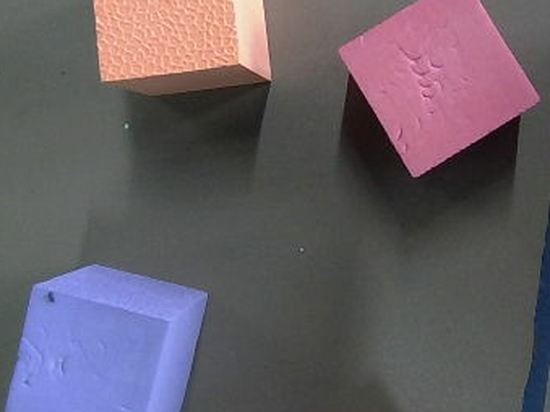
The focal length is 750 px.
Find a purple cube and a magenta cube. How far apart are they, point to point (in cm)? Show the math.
Purple cube: pixel (107, 344), depth ≈ 31.1 cm
Magenta cube: pixel (440, 77), depth ≈ 30.2 cm
Gap across the image ≈ 17.6 cm
Depth gap = 31.1 − 30.2 = 0.9 cm
Distance = √(gap across the image² + depth gap²) = √(17.6² + 0.9²) = 17.6 cm
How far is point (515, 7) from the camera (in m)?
0.36
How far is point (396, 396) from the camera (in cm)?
35.8
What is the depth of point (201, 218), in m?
0.37
